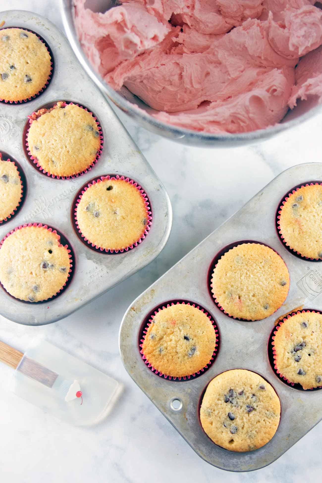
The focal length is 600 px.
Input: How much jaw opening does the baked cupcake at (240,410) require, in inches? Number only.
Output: 2.8
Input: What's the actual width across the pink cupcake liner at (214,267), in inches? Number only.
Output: 2.7
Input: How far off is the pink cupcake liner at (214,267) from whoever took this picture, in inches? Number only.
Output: 21.0
